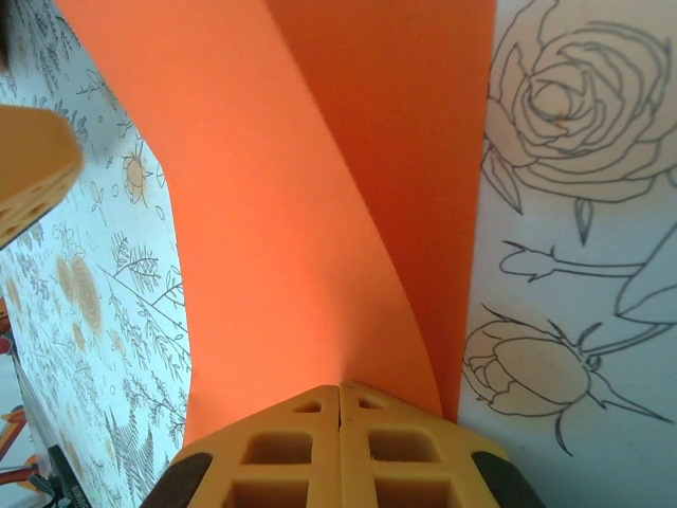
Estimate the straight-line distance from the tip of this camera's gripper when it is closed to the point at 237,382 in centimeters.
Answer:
4.7

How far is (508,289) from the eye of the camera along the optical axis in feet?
0.203

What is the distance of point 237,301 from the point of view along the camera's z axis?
0.116m

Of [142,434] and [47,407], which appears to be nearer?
[142,434]

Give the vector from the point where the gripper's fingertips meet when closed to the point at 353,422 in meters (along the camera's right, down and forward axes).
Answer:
(0.002, -0.004, -0.021)

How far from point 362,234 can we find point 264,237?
31 mm

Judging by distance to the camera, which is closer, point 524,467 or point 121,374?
point 524,467

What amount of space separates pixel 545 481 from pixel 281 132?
78mm

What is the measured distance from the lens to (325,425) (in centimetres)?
7.2

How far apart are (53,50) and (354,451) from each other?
0.205 metres

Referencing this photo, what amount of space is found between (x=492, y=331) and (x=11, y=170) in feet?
0.408

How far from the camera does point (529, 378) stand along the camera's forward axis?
6.3 cm

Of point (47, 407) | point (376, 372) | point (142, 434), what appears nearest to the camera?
point (376, 372)

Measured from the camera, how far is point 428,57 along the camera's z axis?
6.1 centimetres

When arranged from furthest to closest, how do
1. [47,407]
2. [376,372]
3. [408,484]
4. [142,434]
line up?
1. [47,407]
2. [142,434]
3. [376,372]
4. [408,484]

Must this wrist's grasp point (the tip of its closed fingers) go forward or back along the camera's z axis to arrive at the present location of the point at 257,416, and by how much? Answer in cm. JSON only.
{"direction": "back", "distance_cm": 1.8}

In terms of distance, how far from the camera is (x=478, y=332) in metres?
0.067

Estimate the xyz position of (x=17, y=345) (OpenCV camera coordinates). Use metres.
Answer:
(-0.407, 0.116, 0.521)

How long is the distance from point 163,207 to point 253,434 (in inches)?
3.62

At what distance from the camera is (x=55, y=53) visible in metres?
0.176

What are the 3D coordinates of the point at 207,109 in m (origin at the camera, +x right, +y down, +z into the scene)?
(-0.032, -0.035, 0.101)

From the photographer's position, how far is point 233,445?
0.066m

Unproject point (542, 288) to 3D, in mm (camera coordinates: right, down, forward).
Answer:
(29, 5, 58)

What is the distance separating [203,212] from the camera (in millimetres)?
116

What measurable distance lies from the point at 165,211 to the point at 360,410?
0.312 feet

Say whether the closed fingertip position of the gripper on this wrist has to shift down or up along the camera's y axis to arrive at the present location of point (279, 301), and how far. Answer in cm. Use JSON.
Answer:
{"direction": "up", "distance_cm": 2.2}
